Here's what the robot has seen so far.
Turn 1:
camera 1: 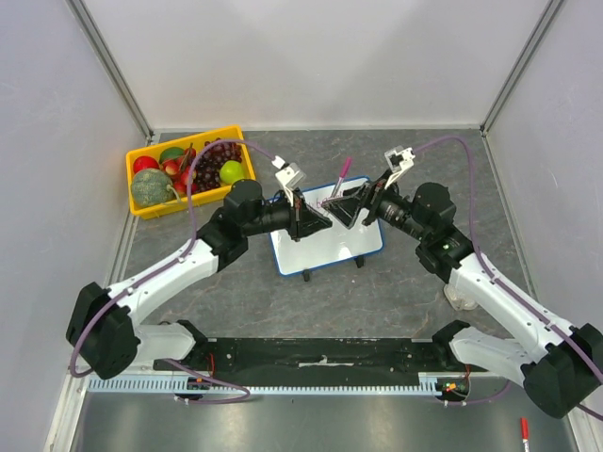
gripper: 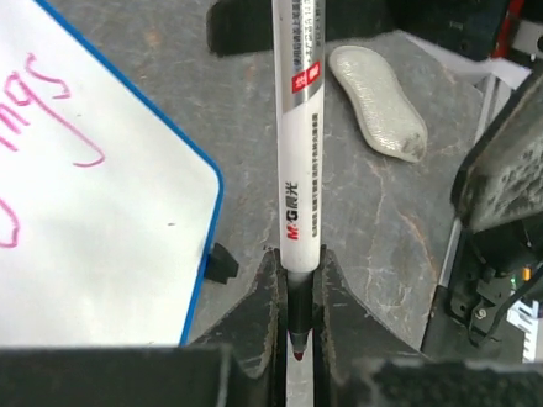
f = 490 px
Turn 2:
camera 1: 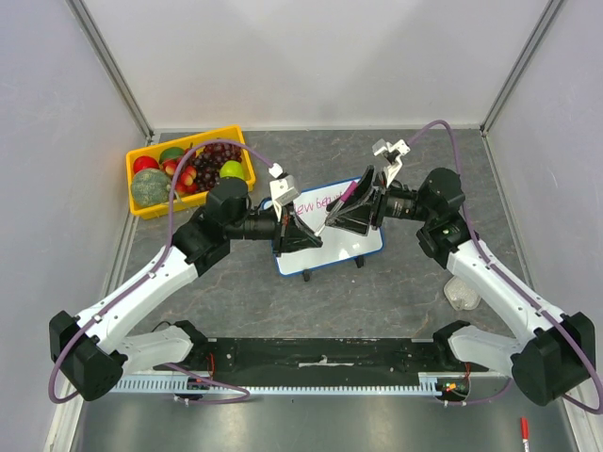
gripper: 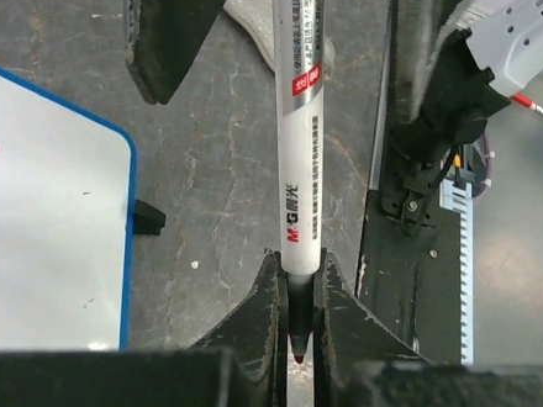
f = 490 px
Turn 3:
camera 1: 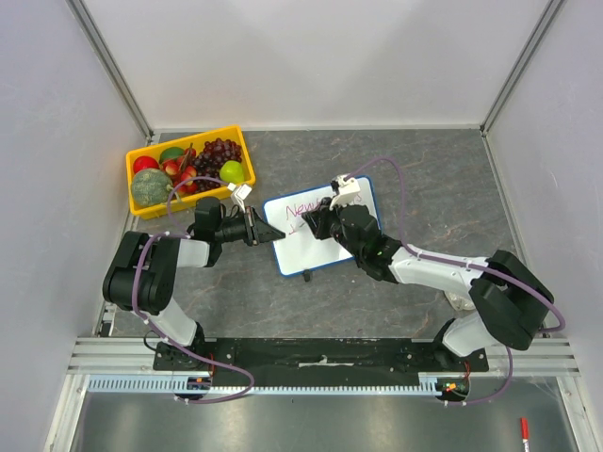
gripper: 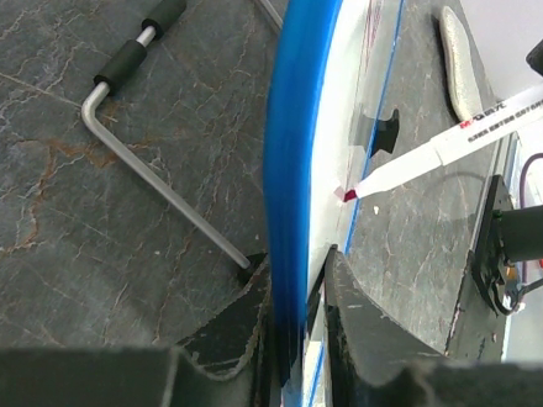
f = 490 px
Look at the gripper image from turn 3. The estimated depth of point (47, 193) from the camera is 17.8 cm.
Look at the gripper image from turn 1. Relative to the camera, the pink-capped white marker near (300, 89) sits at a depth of 9.9 cm.
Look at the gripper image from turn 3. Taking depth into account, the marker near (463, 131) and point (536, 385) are 12.9 cm apart.
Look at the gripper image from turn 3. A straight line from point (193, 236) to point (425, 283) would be 25.2 cm long.
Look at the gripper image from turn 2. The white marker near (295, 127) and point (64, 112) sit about 33.3 cm from each other.
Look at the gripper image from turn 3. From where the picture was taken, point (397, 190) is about 39.7 cm away.
